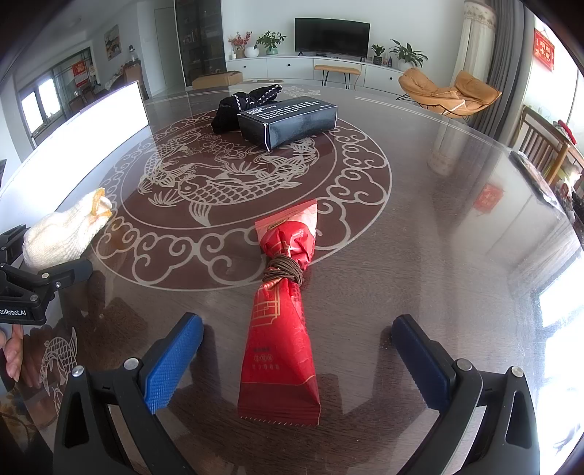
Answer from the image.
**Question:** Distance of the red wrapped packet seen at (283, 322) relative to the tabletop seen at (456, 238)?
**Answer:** 15.5 cm

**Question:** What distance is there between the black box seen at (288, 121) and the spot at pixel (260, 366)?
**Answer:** 21.2 cm

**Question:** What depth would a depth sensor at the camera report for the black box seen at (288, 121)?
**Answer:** 19.9 cm

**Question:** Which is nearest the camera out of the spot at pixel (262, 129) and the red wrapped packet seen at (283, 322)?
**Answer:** the red wrapped packet seen at (283, 322)

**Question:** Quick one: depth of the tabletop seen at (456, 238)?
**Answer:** 15.0 cm

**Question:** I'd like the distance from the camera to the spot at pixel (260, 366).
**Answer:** 8.0 cm

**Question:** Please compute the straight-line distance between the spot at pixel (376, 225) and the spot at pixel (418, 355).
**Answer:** 10.1 cm

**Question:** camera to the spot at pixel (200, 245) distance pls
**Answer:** 14.5 cm

